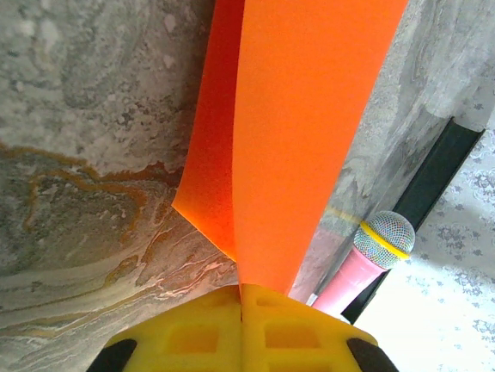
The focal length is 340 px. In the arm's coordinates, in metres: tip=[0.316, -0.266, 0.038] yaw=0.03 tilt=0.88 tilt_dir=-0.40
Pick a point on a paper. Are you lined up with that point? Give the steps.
Paper: pixel (299, 125)
Spot straight below the gripper: (181, 254)
Error right in the image: about 0.039 m
Error up in the image: about 0.034 m
Image right, in the arm's axes = (cos(yaw), sin(yaw)) = (cos(0.03), sin(0.03)) = (1.000, 0.030)
Image up, in the arm's axes = (-sin(yaw), cos(yaw)) = (-0.030, 1.000)
Move = error right * image right + error up * image up = 0.039 * (1.000, 0.030) + 0.034 * (-0.030, 1.000) = (0.038, 0.035) m
Goal = tip + move = (0.316, -0.266) + (0.038, 0.035) = (0.354, -0.231) m
Length of the move = sqrt(0.038^2 + 0.035^2) = 0.052 m
Lined up (within 0.02 m)? 0.052 >= 0.02, so no
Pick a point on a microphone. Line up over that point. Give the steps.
Microphone: pixel (359, 262)
Spot straight below the gripper: (181, 254)
Error right in the image: about 0.178 m
Error up in the image: about -0.197 m
Image right, in the arm's axes = (cos(yaw), sin(yaw)) = (cos(0.03), sin(0.03)) = (1.000, 0.030)
Image up, in the arm's axes = (-sin(yaw), cos(yaw)) = (-0.030, 1.000)
Move = error right * image right + error up * image up = 0.178 * (1.000, 0.030) + (-0.197) * (-0.030, 1.000) = (0.184, -0.192) m
Goal = tip + move = (0.316, -0.266) + (0.184, -0.192) = (0.500, -0.458) m
Length of the move = sqrt(0.184^2 + (-0.192)^2) = 0.266 m
Already lined up (within 0.02 m)? 0.266 >= 0.02, so no
